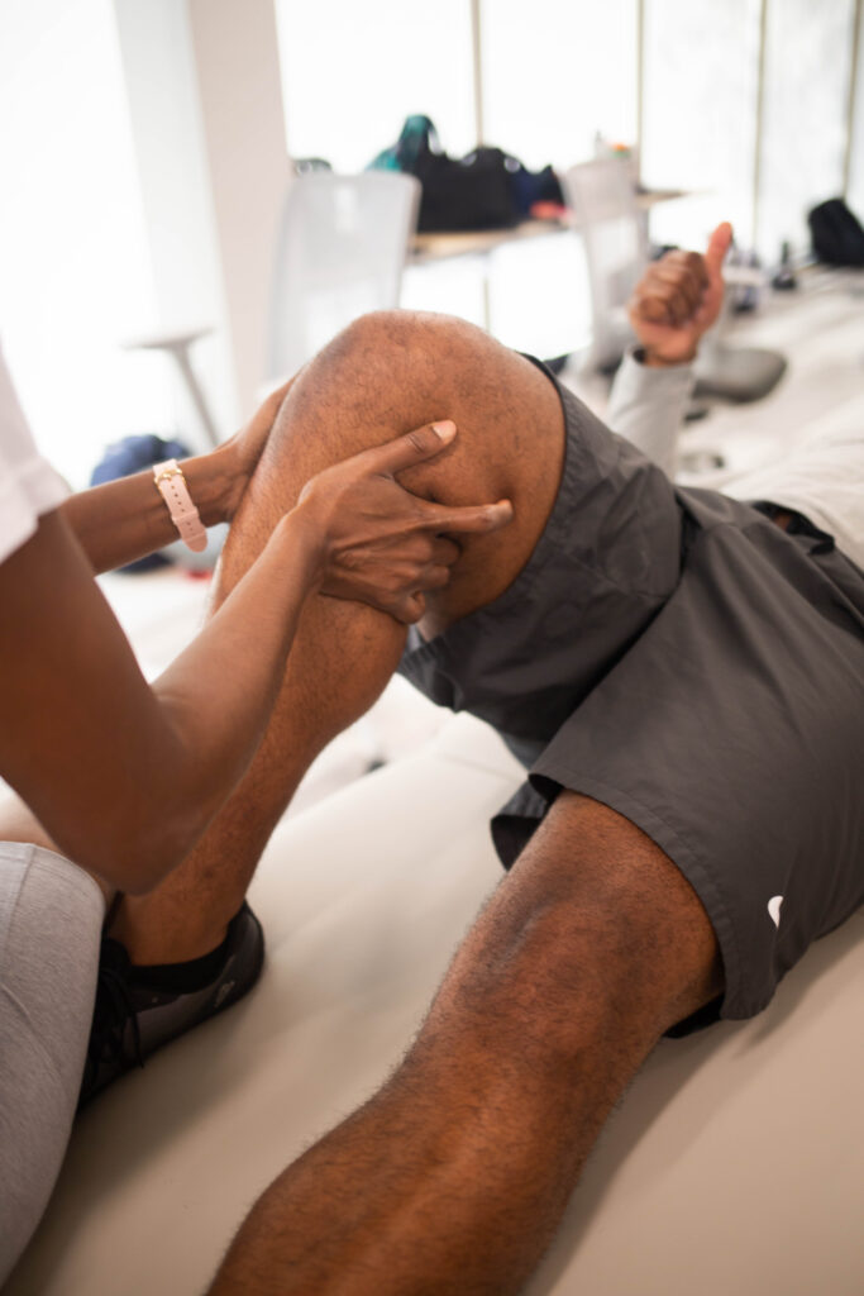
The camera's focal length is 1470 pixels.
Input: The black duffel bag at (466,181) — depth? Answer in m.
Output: It's 2.901m away.
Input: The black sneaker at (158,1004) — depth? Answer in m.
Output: It's 0.933m away.
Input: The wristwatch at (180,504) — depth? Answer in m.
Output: It's 1.039m away.
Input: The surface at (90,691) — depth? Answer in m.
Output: It's 0.673m away.
